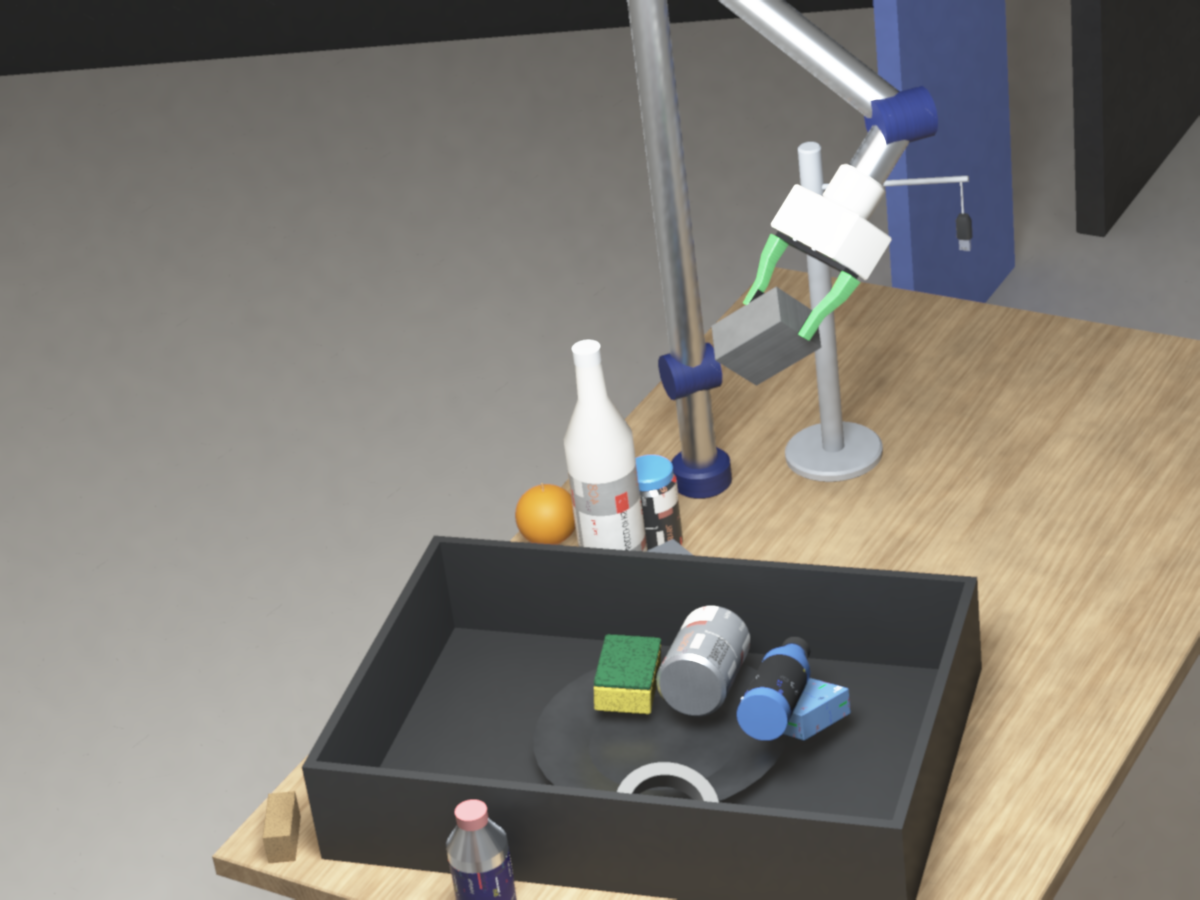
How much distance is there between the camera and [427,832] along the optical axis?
9.152ft

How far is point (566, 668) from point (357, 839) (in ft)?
1.164

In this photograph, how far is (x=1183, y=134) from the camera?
536.3 centimetres

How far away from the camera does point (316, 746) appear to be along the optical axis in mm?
2814

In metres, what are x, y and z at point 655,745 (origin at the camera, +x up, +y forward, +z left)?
(-0.306, 2.935, -0.057)

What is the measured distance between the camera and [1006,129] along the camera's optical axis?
486.4 centimetres

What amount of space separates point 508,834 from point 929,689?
1.632ft

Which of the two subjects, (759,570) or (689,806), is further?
(759,570)

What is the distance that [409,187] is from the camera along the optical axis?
555.5cm

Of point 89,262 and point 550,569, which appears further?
point 89,262

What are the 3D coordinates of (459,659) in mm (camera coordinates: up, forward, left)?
(-230, 3105, 154)

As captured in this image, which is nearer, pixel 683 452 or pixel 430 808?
pixel 430 808

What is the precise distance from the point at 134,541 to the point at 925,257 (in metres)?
1.373

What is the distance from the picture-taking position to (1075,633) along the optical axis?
302.5 cm

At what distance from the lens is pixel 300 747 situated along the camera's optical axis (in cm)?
410.1

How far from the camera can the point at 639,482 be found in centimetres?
317.2

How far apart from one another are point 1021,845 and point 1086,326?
0.981m
